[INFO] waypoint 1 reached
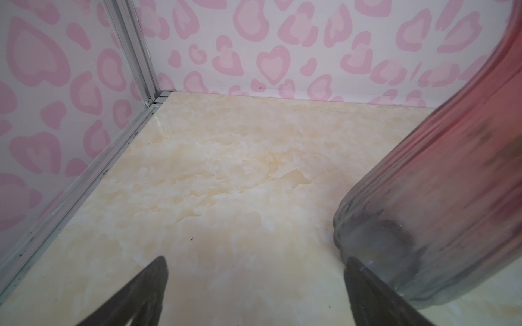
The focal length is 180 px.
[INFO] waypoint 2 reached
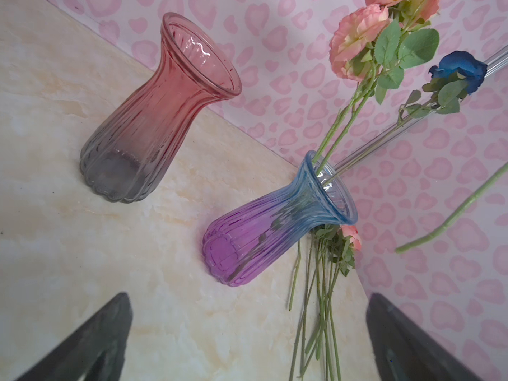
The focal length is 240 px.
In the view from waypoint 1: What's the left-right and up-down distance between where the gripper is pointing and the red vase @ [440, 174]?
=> 0.103 metres right; 0.038 metres up
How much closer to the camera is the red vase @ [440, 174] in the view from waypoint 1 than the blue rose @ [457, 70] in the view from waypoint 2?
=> 0.255 metres
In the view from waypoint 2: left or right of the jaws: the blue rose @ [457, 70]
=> right
